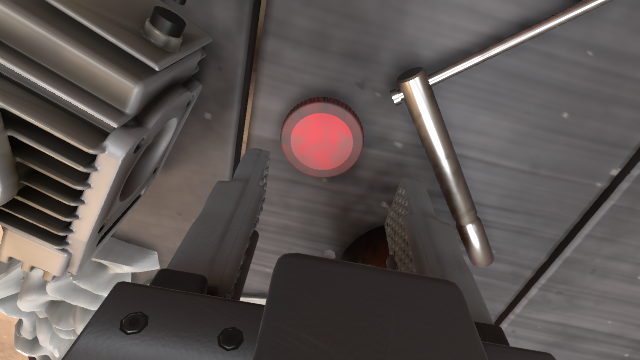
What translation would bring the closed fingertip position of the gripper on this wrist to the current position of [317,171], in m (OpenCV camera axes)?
(-0.006, -0.009, 0.041)

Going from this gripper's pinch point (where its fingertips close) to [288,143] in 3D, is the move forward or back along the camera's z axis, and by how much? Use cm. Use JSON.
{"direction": "forward", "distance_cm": 3.3}

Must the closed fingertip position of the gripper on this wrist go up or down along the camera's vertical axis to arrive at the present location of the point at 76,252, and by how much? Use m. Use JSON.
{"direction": "down", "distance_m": 0.026}

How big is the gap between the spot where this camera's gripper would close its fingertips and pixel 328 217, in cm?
7.3

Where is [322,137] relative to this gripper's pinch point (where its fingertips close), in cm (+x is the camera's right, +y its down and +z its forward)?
(-0.4, -2.8, 2.9)

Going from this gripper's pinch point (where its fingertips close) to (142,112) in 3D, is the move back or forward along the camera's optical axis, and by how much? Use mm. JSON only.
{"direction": "back", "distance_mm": 31}

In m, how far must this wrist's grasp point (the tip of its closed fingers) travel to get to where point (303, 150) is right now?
0.04

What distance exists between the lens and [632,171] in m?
0.20

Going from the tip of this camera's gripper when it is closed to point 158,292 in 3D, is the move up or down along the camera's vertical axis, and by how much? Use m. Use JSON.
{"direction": "down", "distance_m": 0.018}

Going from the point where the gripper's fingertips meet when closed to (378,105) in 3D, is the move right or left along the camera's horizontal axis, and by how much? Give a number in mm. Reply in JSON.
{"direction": "right", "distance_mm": 27}

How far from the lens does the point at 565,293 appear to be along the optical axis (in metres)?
0.25

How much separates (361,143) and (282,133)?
4.4cm

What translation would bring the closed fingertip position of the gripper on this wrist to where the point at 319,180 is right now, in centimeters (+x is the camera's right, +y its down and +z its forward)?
(-0.5, -0.4, 5.5)

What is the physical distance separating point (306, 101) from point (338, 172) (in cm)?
4.4

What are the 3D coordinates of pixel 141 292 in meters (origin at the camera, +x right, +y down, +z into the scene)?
(-0.036, 0.022, 0.068)

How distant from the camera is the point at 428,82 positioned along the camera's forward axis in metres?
0.17

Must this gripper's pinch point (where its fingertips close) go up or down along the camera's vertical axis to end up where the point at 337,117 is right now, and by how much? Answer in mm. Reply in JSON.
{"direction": "up", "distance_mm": 37}

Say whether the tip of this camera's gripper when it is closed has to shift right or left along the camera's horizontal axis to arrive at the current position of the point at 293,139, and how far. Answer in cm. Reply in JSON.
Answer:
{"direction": "left", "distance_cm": 2.0}

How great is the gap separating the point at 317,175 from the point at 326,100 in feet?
0.15

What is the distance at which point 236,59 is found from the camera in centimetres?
17.7
